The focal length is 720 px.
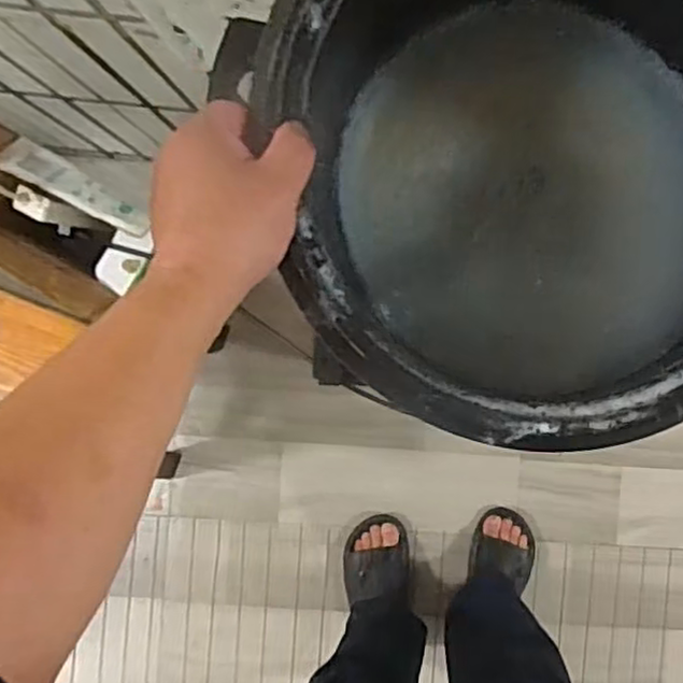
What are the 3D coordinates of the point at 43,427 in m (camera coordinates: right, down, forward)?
(-0.124, 0.041, 0.354)

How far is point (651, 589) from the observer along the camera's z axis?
115.3 centimetres

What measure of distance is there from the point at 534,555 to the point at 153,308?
0.950 metres

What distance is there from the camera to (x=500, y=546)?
1.165m

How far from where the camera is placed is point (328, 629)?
1242 millimetres

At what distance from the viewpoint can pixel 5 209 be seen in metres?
0.994

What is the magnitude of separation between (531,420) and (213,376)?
89.0 cm

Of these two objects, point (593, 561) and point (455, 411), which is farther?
point (593, 561)

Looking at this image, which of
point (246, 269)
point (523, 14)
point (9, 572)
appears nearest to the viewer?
point (9, 572)

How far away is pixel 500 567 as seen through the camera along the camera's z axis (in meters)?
1.152

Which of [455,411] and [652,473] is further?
[652,473]

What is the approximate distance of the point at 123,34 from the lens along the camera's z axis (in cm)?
86.2

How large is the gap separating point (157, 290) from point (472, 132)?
0.300 metres

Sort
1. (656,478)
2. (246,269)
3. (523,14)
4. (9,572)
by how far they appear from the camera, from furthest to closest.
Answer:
1. (656,478)
2. (523,14)
3. (246,269)
4. (9,572)

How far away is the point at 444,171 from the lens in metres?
0.585

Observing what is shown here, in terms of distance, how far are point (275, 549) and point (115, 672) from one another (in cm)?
33.6

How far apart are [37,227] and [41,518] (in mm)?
744

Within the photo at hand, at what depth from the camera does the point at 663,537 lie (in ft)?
3.805

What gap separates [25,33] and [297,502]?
749 millimetres

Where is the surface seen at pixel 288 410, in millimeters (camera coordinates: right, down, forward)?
(-75, 124, 1278)

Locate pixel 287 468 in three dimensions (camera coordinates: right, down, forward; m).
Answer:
(-0.078, 0.224, 1.277)

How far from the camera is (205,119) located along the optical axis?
0.430 m

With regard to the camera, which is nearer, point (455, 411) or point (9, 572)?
point (9, 572)
